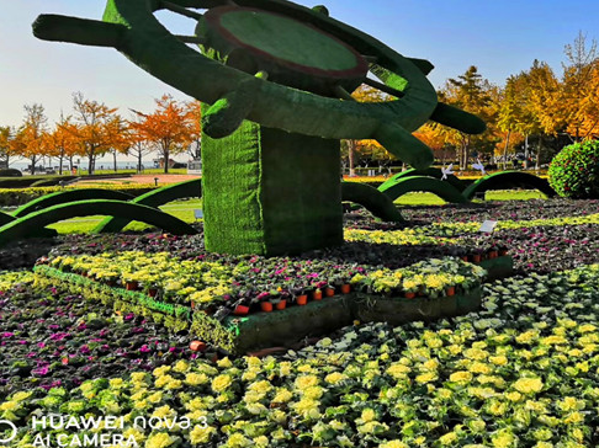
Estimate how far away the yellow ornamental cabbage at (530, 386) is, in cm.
266.8
